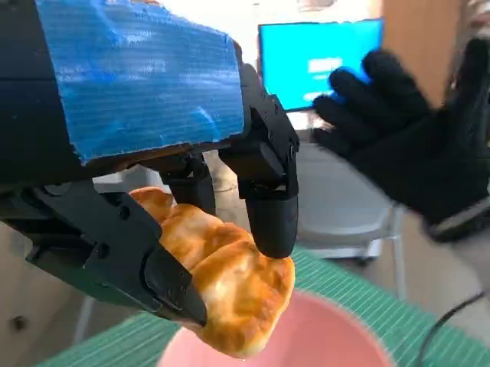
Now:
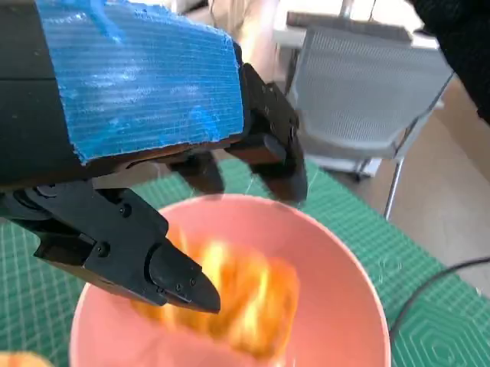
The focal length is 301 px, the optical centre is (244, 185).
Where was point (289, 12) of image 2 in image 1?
hidden
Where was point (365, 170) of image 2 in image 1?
[367, 254]
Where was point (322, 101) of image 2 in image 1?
[311, 198]
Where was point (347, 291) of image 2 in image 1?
[364, 352]
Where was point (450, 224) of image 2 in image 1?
[467, 293]
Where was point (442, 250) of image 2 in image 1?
[470, 323]
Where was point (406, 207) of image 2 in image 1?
[418, 283]
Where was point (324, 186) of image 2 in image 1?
[330, 271]
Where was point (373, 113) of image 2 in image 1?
[357, 201]
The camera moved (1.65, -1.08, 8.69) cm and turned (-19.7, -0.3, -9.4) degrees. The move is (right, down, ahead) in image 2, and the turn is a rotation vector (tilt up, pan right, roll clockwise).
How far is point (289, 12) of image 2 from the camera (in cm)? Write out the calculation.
Match in image 1: hidden, so can't triangulate
Depth by eye ~ 103.4 cm
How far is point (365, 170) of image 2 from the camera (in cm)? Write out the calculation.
Match in image 1: (367, 254)
Lens distortion: small
Corrected for the turn = (367, 254) rotated by (19.7, 0.3, 9.4) degrees = (361, 168)
Disparity in x = 361 - 365 = -4 px, too small to triangulate
Depth by eye ~ 154.0 cm
